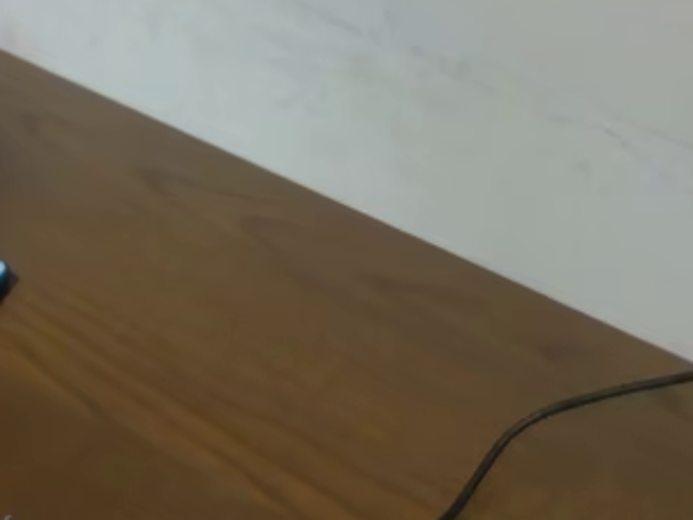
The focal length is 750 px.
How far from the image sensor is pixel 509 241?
2.027 feet

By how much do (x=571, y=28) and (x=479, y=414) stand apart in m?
0.30

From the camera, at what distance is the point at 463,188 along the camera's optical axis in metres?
0.62

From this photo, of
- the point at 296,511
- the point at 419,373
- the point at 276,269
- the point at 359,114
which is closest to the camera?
the point at 296,511

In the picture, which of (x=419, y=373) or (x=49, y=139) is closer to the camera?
(x=419, y=373)

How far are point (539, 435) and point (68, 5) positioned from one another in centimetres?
54.7

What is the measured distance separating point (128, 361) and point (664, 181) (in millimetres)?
409

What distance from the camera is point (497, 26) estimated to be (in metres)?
0.57

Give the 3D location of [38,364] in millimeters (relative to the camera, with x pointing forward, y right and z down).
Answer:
(367, -148, 51)

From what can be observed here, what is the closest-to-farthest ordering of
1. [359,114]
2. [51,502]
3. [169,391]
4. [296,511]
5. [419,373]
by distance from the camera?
1. [51,502]
2. [296,511]
3. [169,391]
4. [419,373]
5. [359,114]

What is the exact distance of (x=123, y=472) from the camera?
32.1 centimetres

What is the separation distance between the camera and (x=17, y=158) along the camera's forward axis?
21.68 inches

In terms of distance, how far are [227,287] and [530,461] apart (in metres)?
0.21

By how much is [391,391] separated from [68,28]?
47.4 centimetres

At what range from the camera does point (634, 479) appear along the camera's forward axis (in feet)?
1.37

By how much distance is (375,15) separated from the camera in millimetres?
597

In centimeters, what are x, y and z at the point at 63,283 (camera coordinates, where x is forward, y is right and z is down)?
(43.2, -15.8, 1.4)

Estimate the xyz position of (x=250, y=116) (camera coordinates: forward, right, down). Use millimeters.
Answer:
(662, -81, -122)

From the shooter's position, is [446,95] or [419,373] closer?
[419,373]

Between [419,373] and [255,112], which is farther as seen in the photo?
[255,112]

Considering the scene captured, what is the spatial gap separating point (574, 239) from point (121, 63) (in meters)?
0.42

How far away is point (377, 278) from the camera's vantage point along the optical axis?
0.55 metres

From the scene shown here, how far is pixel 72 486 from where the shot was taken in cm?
30.7
